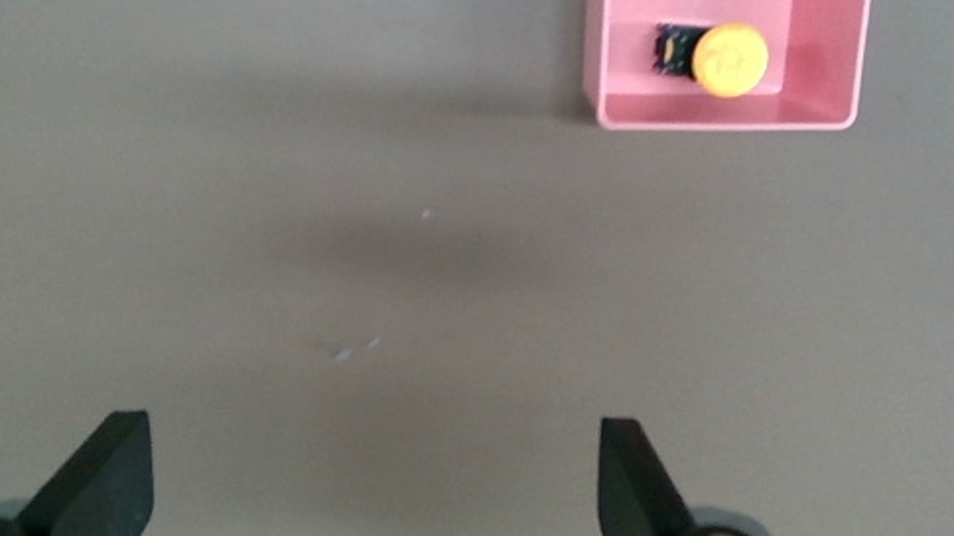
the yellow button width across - 3.9 cm
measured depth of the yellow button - 39.6 cm
